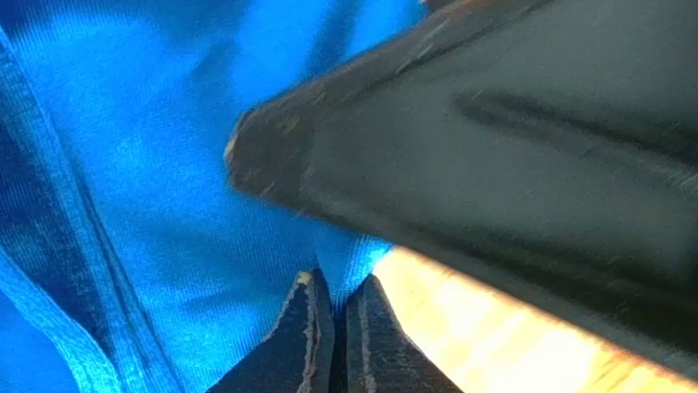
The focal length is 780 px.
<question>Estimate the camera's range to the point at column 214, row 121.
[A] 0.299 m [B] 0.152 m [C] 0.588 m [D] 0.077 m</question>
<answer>B</answer>
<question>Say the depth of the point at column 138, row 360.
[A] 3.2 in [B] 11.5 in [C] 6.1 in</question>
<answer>C</answer>
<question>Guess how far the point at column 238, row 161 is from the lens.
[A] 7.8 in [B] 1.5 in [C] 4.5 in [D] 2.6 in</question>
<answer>C</answer>
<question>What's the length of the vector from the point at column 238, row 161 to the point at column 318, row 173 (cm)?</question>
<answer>1.2 cm</answer>
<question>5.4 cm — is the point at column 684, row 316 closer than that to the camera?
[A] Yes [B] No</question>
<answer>B</answer>
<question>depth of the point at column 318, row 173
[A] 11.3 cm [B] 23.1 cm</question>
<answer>A</answer>
